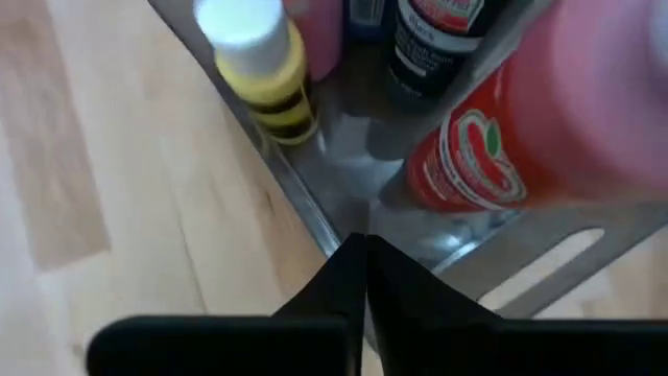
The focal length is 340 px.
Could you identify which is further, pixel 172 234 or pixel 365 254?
pixel 172 234

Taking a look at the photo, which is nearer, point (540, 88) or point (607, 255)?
point (540, 88)

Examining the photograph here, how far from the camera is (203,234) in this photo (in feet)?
0.658

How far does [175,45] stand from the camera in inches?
8.49

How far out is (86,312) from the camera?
19.7cm

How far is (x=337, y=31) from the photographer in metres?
0.173

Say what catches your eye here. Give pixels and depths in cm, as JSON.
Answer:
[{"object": "red bottle", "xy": [501, 146], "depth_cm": 8.9}]

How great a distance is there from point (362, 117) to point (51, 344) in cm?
22.5

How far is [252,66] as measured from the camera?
0.118 metres

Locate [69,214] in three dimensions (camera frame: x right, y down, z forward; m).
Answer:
(-0.161, 0.015, 0.205)

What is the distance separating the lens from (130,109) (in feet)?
0.694

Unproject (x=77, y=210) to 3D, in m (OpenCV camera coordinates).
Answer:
(-0.156, 0.013, 0.205)

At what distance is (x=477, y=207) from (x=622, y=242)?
0.415 feet

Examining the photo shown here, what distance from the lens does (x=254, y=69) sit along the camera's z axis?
0.393 feet

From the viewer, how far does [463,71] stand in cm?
20.5

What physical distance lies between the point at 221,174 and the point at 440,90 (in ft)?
0.442

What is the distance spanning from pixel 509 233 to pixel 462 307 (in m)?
0.153

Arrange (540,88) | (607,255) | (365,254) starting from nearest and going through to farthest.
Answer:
(540,88) < (365,254) < (607,255)
